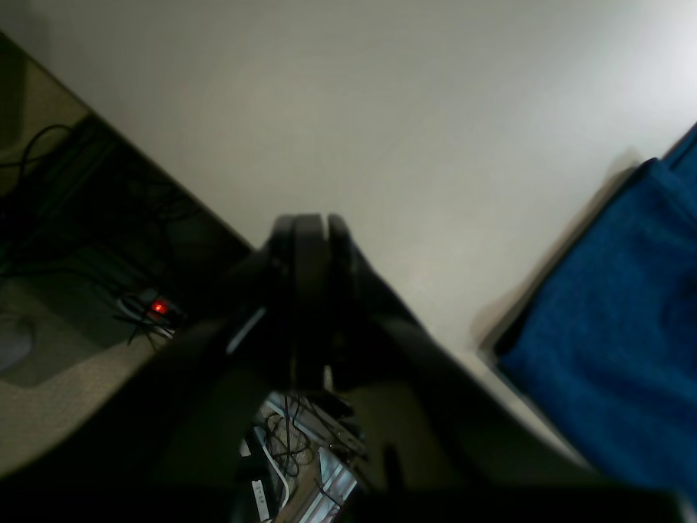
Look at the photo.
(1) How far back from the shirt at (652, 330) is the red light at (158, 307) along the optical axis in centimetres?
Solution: 54.3
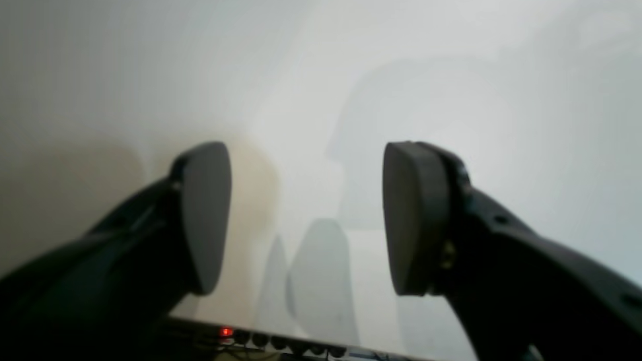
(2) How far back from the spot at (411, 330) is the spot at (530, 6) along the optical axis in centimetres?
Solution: 3.1
